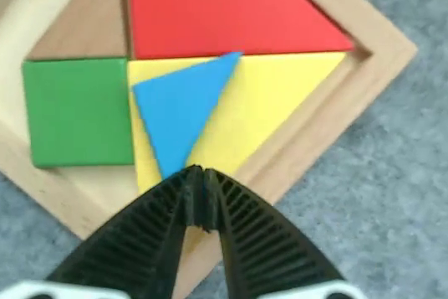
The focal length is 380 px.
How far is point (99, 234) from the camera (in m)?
0.090
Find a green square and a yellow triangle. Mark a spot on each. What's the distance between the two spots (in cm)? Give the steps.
Green square: at (77, 110), depth ~ 12.0 cm
Yellow triangle: at (285, 90), depth ~ 11.6 cm
Offset in the image plane ~ 6.6 cm
Depth offset = 12.0 - 11.6 = 0.4 cm
Distance = sqrt(offset in the image plane**2 + depth offset**2) = sqrt(6.6**2 + 0.4**2) = 6.6 cm
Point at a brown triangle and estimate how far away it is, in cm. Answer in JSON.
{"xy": [89, 18], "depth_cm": 11.8}
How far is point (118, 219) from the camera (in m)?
0.094
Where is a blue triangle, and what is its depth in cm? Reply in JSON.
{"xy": [180, 106], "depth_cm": 11.7}
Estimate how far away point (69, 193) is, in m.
0.128
